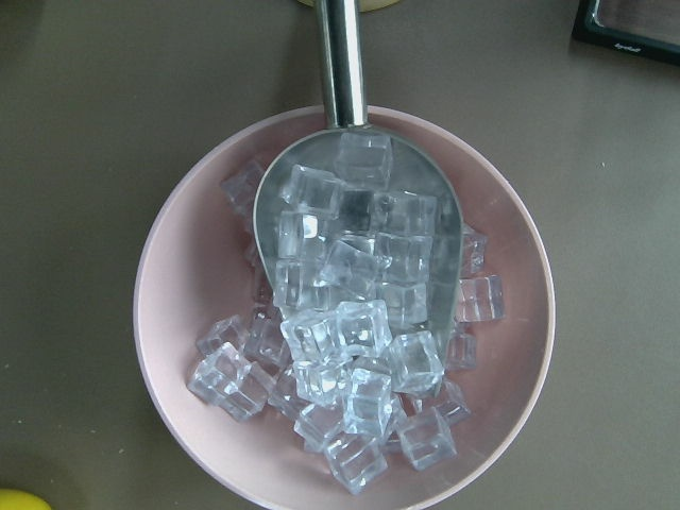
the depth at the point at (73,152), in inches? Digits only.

13.0

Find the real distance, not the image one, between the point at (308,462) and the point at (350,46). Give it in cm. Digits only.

21.5

